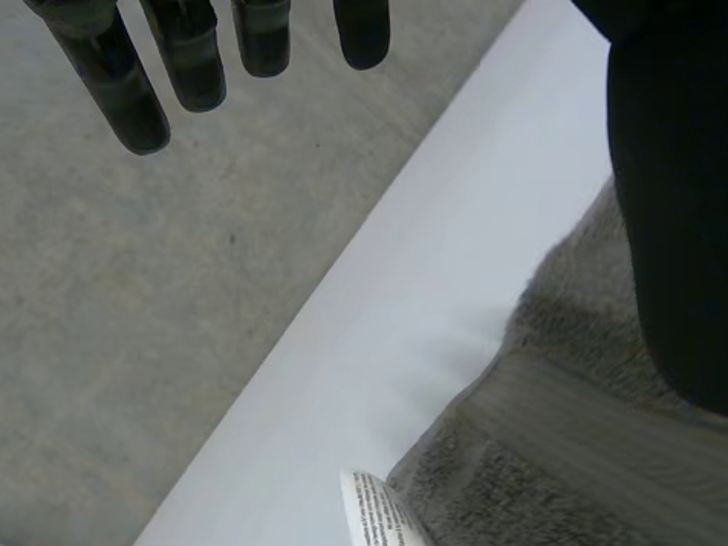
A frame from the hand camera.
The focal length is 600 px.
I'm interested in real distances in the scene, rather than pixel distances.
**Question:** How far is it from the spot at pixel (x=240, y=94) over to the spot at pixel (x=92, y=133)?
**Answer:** 14.2 centimetres

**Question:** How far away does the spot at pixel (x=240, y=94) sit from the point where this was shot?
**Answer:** 60.1 centimetres

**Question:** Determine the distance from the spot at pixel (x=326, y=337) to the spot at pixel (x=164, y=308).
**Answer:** 18.4 centimetres

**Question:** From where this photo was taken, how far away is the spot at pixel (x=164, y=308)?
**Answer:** 59.4 centimetres

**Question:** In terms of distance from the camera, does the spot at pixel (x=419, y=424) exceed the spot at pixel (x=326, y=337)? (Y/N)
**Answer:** N

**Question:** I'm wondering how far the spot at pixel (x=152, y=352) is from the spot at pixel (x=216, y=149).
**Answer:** 21.0 centimetres

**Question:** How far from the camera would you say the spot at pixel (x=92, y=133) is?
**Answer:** 56.3 centimetres

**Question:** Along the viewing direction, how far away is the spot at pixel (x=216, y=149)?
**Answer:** 59.8 centimetres

